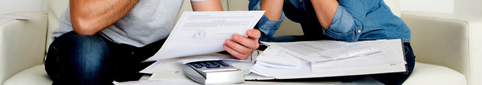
<question>What is the Euclidean distance between point x=433, y=25 and the calculator keypad at pixel x=209, y=64 in meters? Reply in plain English.</question>
<answer>The distance separating point x=433, y=25 and the calculator keypad at pixel x=209, y=64 is roughly 1.04 meters.</answer>
<question>What's the z-distance of the pile of documents at pixel x=328, y=59 from the camera in meters? Reply in plain English.</question>
<answer>From where the picture was taken, the pile of documents at pixel x=328, y=59 is about 1.56 meters away.</answer>
<question>Compute the depth of the calculator keypad at pixel x=209, y=64 in camera coordinates. In meters, please. Reply in plain English.</question>
<answer>The z-distance from the camera to the calculator keypad at pixel x=209, y=64 is 1.58 meters.</answer>
<question>Give the 3D distance separating the pile of documents at pixel x=328, y=59 and point x=104, y=16. In meters, please. Reply in plain English.</question>
<answer>The segment joining the pile of documents at pixel x=328, y=59 and point x=104, y=16 has a length of 0.66 meters.</answer>
<question>What's the additional depth of point x=433, y=25 compared with point x=143, y=3 in meters? Reply in plain English.</question>
<answer>Behind point x=143, y=3, at a greater camera distance, sits point x=433, y=25, by 0.32 meters.</answer>
<question>What's the depth to point x=104, y=16 in meters? Reply in plain English.</question>
<answer>Seen from the camera, point x=104, y=16 lies at a depth of 1.80 meters.</answer>
<question>Work out how far point x=291, y=7 is from the camera's viewpoint. In meters, please. Reply in plain English.</question>
<answer>The depth of point x=291, y=7 is 2.15 meters.</answer>
<question>How distant is point x=143, y=3 from point x=291, y=7 in meters? Reply in plain English.</question>
<answer>Between point x=291, y=7 and point x=143, y=3, the distance is 0.52 meters.</answer>
